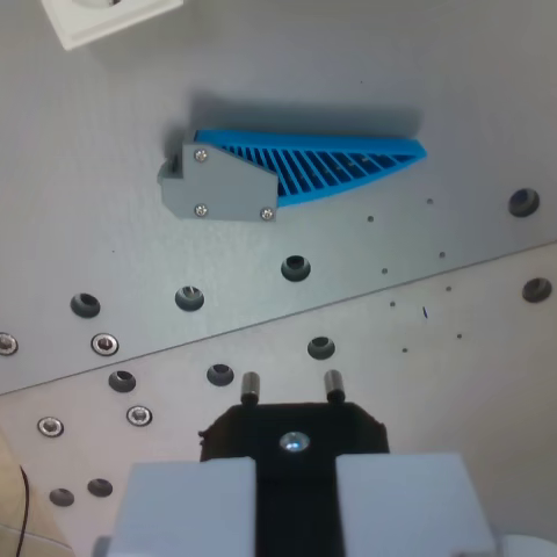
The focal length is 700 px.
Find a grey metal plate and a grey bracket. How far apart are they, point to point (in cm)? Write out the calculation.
Grey metal plate: at (35, 142), depth ≈ 40.1 cm
Grey bracket: at (204, 182), depth ≈ 37.1 cm
Gap in the image plane ≈ 10.2 cm
Depth gap = 40.1 - 37.1 = 3.0 cm
Straight-line distance = sqrt(gap in the image plane^2 + depth gap^2) = sqrt(10.2^2 + 3.0^2) = 10.6 cm
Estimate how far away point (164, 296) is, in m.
0.448
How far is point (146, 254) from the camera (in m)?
0.434
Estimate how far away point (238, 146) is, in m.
0.372
